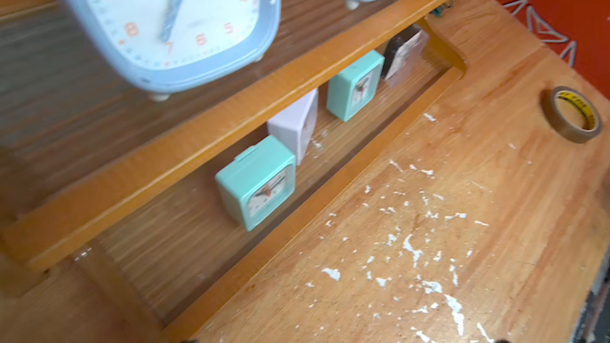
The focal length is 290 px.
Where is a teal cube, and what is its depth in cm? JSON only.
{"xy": [351, 88], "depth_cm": 31.0}
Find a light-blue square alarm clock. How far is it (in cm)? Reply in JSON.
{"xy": [171, 0], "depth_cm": 13.3}
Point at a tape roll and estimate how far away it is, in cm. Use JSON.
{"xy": [579, 135], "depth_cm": 46.9}
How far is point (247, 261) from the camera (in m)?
0.258
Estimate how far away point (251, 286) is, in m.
0.270
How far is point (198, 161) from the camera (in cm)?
14.4
